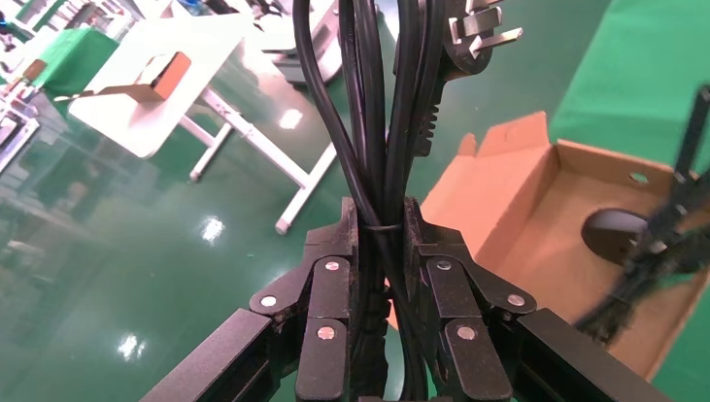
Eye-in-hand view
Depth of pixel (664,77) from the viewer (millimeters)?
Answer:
Looking through the camera, pixel (664,77) is about 526 millimeters away.
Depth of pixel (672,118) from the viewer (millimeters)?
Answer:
Looking through the camera, pixel (672,118) is about 498 millimeters away.
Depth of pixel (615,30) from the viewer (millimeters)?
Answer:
Looking through the camera, pixel (615,30) is about 598 millimeters away.
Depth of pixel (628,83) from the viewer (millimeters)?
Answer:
Looking through the camera, pixel (628,83) is about 549 millimeters away.
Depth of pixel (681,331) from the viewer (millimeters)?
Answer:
Looking through the camera, pixel (681,331) is about 391 millimeters away.
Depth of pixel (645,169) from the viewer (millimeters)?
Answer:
Looking through the camera, pixel (645,169) is about 437 millimeters away.
